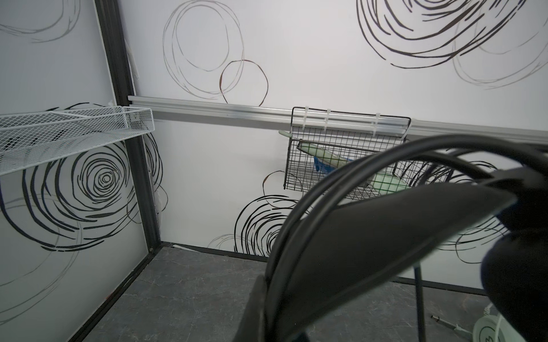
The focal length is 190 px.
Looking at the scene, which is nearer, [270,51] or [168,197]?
[270,51]

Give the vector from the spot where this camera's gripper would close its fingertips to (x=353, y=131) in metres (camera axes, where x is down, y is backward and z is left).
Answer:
(-0.144, -0.355, -0.193)

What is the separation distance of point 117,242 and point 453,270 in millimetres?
971

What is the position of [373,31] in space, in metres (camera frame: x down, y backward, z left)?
(-0.279, -0.399, -0.211)

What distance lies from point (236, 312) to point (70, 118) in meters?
0.497

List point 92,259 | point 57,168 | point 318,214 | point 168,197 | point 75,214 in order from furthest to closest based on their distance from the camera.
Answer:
point 168,197
point 92,259
point 75,214
point 57,168
point 318,214

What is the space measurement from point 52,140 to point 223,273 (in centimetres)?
45.1

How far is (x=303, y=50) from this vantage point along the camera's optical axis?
42.8 cm

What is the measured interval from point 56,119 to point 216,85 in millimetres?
300

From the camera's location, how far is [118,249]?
0.524m

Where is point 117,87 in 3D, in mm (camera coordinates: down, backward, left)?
(-199, -469, 380)

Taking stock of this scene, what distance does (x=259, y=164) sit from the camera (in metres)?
0.550

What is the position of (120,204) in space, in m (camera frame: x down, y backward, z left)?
(0.079, -0.523, 0.416)

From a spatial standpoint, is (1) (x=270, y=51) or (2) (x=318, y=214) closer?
(2) (x=318, y=214)

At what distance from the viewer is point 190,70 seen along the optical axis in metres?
0.476

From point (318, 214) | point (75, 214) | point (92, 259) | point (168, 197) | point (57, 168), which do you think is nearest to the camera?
point (318, 214)

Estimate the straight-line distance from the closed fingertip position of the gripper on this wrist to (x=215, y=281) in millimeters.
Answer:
504

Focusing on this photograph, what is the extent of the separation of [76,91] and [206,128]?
26.3 cm

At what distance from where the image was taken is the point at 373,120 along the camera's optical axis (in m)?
0.428

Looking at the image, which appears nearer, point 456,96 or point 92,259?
point 456,96

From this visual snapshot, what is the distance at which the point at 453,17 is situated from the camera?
376 mm

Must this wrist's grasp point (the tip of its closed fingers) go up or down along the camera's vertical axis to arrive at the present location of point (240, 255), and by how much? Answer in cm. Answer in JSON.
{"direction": "down", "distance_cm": 19.6}

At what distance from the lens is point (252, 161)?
549mm

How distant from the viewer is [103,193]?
1.550 ft

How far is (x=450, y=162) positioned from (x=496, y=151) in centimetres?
1.6

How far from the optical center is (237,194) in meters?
0.591

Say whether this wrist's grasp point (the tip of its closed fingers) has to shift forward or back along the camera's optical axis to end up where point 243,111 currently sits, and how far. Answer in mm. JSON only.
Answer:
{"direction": "forward", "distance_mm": 362}
